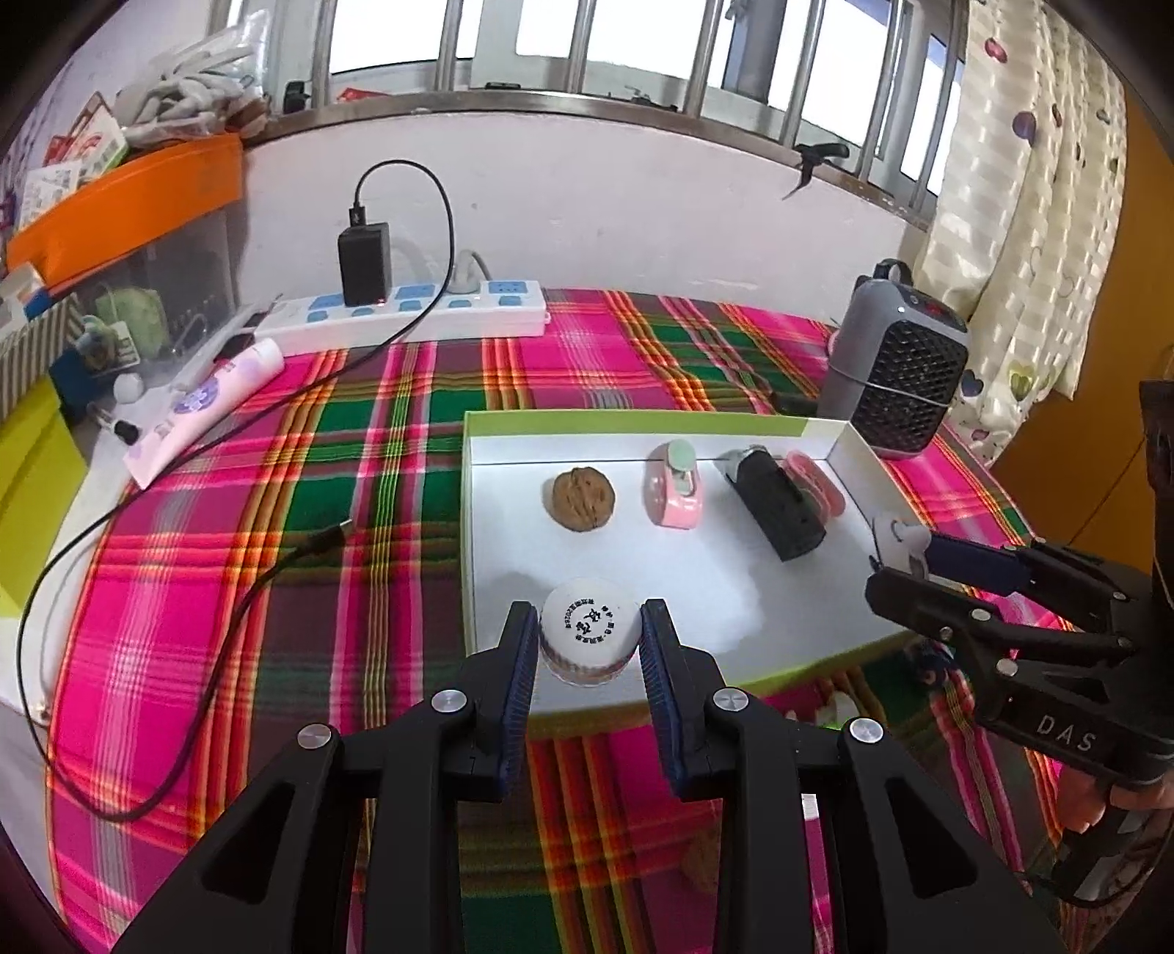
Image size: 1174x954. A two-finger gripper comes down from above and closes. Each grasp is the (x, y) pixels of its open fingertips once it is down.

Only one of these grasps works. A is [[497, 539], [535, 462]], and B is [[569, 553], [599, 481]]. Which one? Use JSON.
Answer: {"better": "B", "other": "misses"}

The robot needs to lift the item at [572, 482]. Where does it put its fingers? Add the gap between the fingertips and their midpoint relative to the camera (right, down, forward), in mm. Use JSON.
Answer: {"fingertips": [[529, 503], [632, 522]], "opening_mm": 50, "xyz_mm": [-3, 7, 216]}

